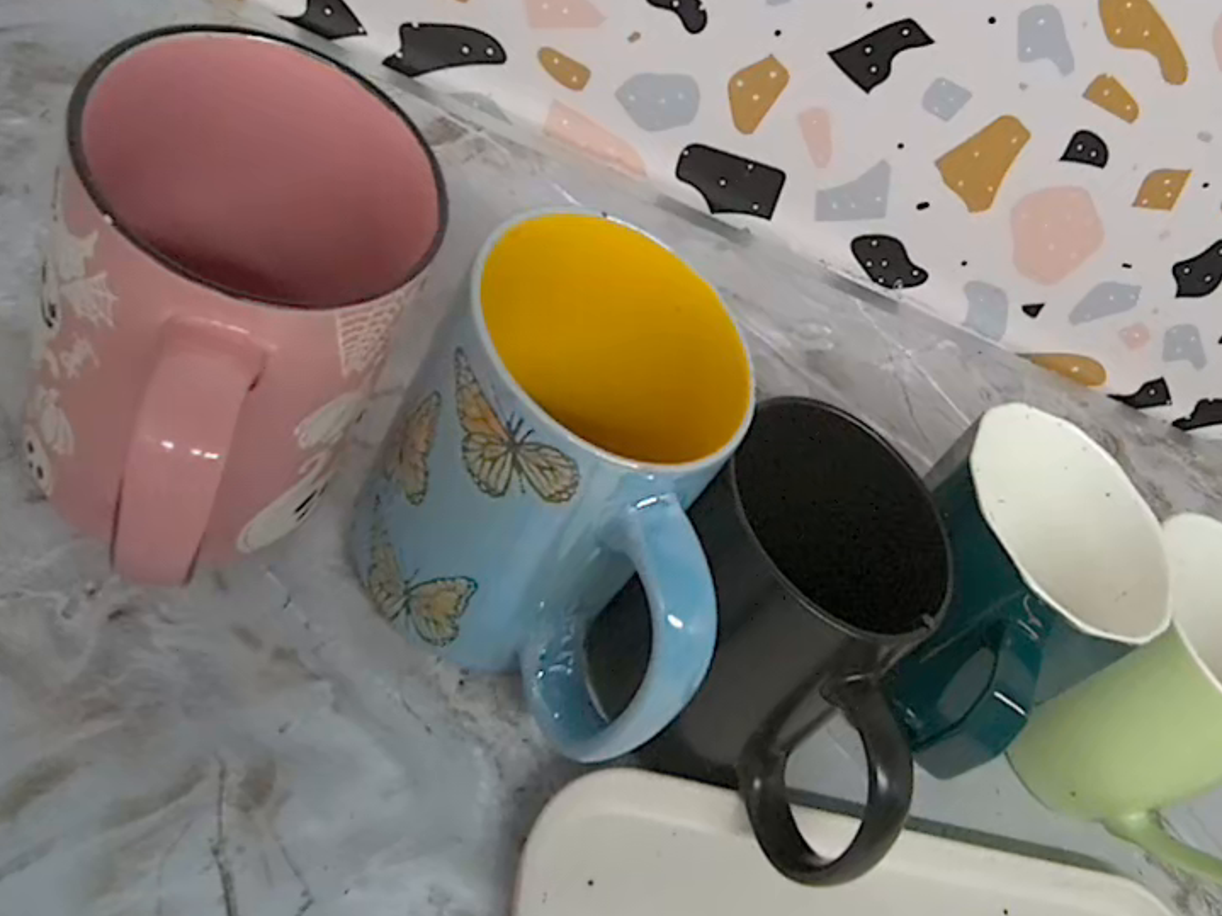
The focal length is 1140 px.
1. Which side edge, left or right, could the black mug at (x=809, y=517) reach with the shorter sideways trip?
right
2. In the camera view, does sliding the blue mug at (x=571, y=454) toward the black mug at (x=809, y=517) mean moving it right or left?
right
3. If the frame stays fixed, which way must the picture move to put the pink mug at (x=243, y=233) in the centre, right or left?
right
4. Which half of the photo would you search to find the pink mug at (x=243, y=233), right or left?
left
5. To drag a selection box from the center of the blue mug at (x=571, y=454) to the center of the pink mug at (x=243, y=233) in top-origin pixel coordinates, would the y displacement be positive or negative?
negative
